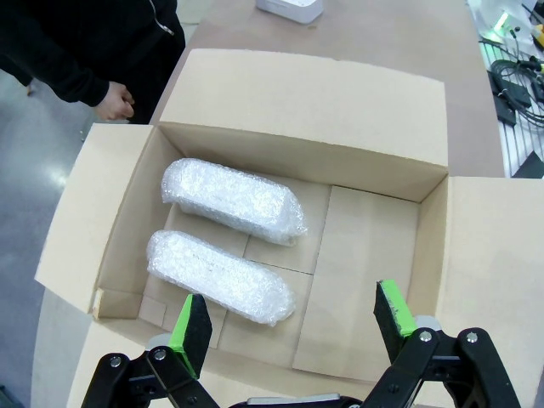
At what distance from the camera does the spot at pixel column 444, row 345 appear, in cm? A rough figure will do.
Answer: 9 cm
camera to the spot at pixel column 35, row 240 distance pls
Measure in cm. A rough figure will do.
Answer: 147 cm
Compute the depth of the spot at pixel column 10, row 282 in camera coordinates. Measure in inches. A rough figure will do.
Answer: 55 in
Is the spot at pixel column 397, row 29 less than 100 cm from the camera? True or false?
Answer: True
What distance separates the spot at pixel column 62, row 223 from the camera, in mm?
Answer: 332 mm
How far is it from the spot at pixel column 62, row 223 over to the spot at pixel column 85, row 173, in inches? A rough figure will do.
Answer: 3 in
